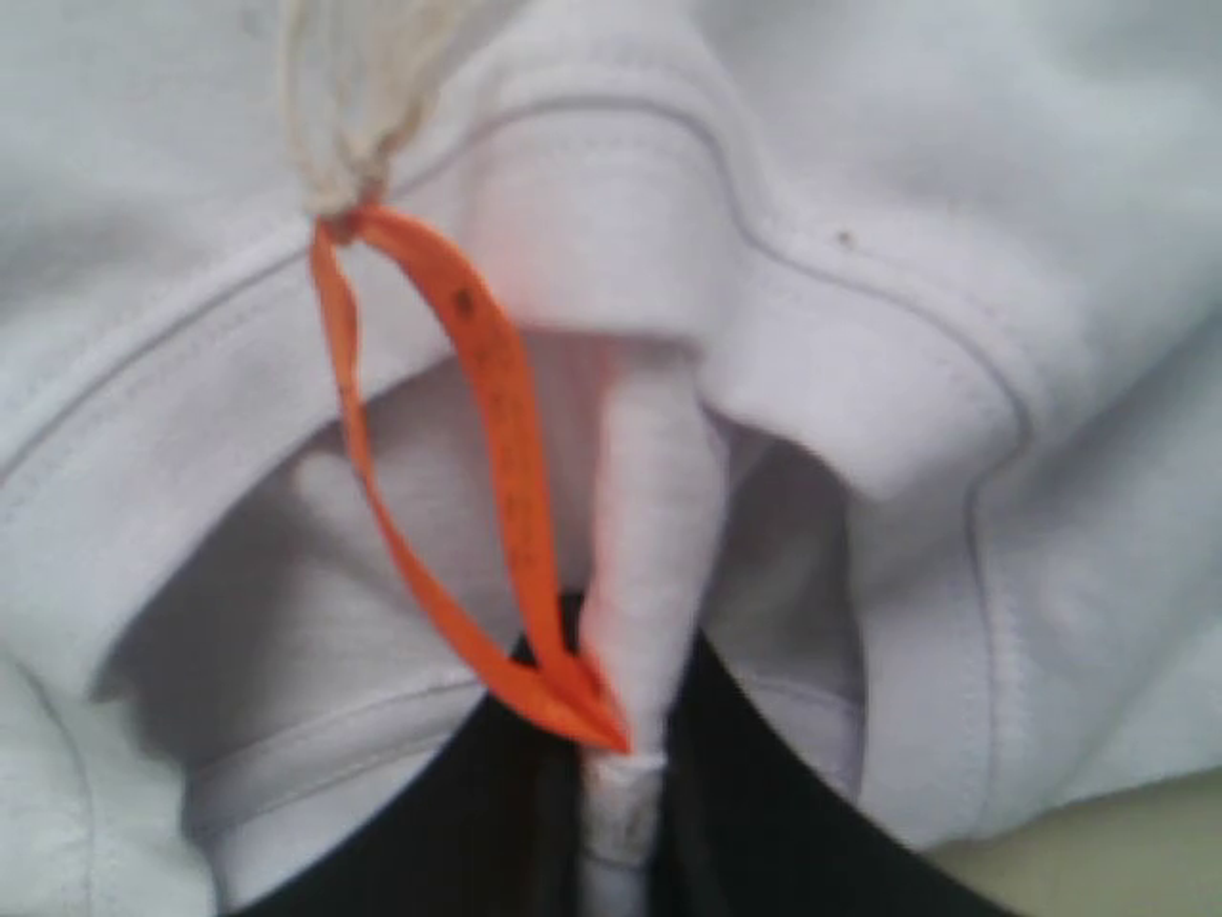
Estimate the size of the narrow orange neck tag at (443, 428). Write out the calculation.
Real span ≈ 5.5 cm
Opposite edges: (385, 208), (518, 711)
Span in the image = √((518 − 385)² + (711 − 208)²) = 520 px
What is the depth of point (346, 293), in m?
0.11
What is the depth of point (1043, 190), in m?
0.11
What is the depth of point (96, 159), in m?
0.10
